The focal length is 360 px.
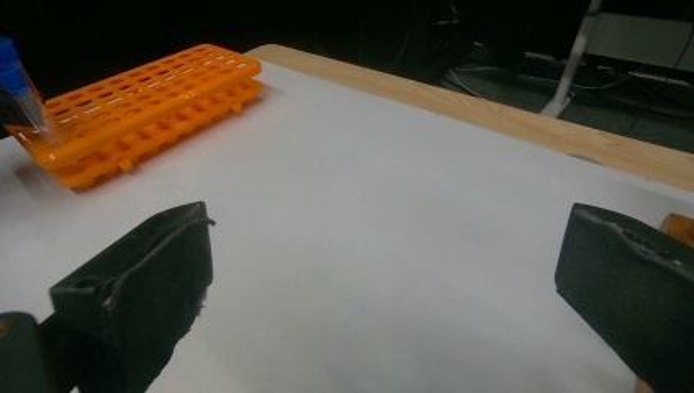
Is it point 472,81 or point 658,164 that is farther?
point 472,81

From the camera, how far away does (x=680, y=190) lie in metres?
0.29

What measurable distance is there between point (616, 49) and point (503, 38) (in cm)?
44.8

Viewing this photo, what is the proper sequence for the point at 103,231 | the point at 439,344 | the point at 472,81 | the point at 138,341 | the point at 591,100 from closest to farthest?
the point at 138,341, the point at 439,344, the point at 103,231, the point at 591,100, the point at 472,81

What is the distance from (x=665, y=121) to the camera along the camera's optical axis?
142.4cm

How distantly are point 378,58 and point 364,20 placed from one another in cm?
16.3

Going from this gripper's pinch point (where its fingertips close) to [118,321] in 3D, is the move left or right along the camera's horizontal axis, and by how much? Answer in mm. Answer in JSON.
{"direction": "left", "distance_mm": 45}

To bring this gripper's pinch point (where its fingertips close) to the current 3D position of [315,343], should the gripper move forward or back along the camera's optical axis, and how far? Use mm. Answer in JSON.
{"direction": "forward", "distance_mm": 105}

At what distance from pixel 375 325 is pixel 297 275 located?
66mm

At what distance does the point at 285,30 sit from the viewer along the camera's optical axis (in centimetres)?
153.6

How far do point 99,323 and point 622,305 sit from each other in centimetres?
9.4

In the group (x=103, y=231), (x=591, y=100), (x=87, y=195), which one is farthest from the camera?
(x=591, y=100)

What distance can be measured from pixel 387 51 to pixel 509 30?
1.815ft

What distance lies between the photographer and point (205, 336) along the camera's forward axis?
0.23m

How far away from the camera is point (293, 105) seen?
1.437 ft

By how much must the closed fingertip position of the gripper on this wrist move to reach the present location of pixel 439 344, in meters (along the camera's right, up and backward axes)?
(0.047, -0.083, -0.100)

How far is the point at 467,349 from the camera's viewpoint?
0.21 m

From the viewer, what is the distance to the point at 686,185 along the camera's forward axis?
0.32 metres

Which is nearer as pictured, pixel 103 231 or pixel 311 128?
pixel 103 231

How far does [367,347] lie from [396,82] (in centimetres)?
39.5

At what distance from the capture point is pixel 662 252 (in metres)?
0.06

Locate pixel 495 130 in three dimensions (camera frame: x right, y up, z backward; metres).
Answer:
(0.172, 0.076, -0.409)

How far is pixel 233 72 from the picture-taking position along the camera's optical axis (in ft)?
1.34

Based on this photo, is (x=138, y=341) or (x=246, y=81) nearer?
(x=138, y=341)

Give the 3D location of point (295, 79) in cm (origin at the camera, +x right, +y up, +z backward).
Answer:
(-7.0, 16.1, -49.1)

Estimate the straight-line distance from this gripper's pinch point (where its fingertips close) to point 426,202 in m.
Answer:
0.20

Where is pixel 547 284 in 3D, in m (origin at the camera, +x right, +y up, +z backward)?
(0.135, -0.059, -0.237)
